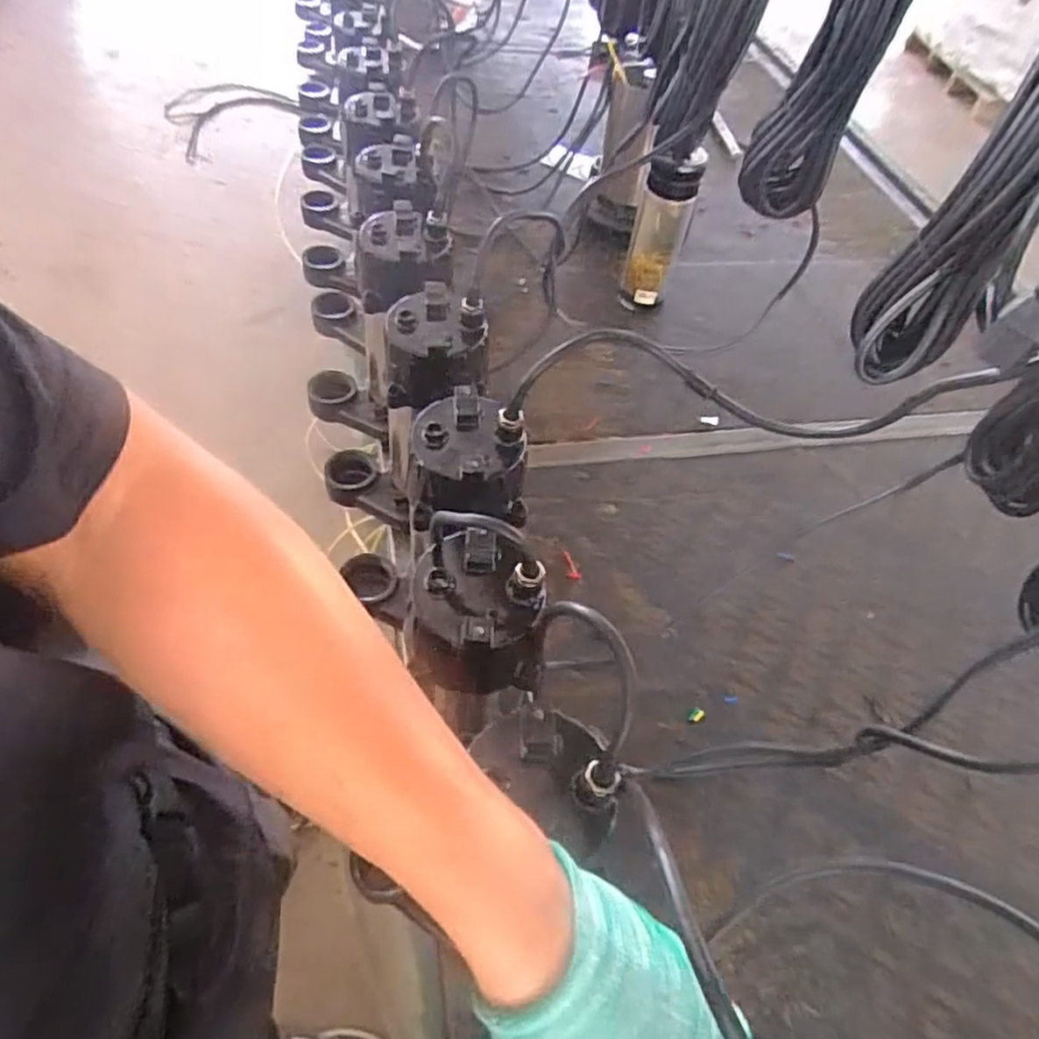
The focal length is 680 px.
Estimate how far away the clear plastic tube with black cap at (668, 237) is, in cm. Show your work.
Endpoints: (695, 148), (649, 309)
Actual size ≈ 23.1 cm
Size in pixels = sqrt((695 - 649)^2 + (309 - 148)^2) = 167 px
Depth = focal length * actual size / size in pixels = 680 * 23.1 / 167 = 94.1 cm
